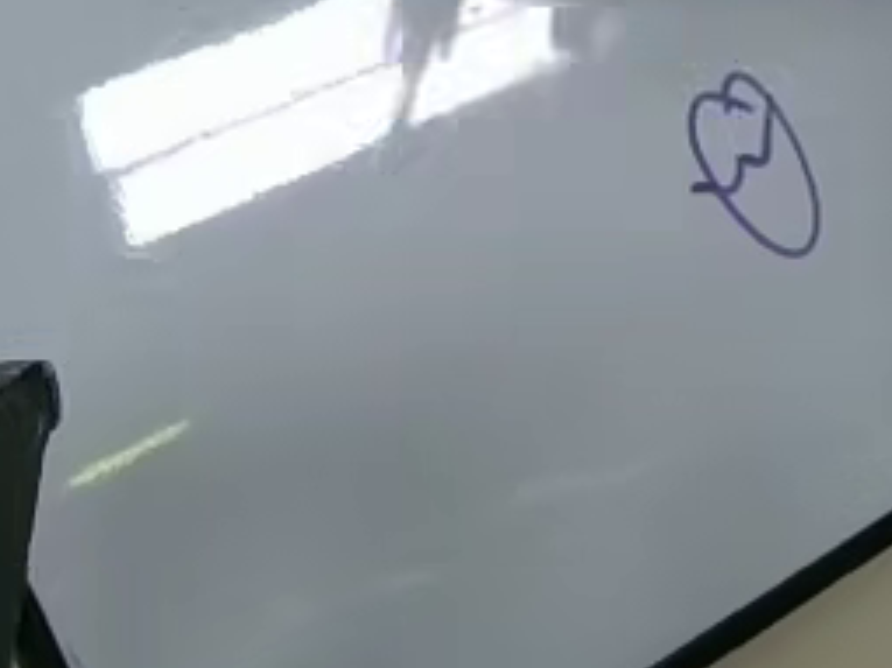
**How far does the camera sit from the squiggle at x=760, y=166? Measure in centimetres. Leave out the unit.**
21.1

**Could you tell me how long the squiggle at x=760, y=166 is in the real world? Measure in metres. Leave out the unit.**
0.029

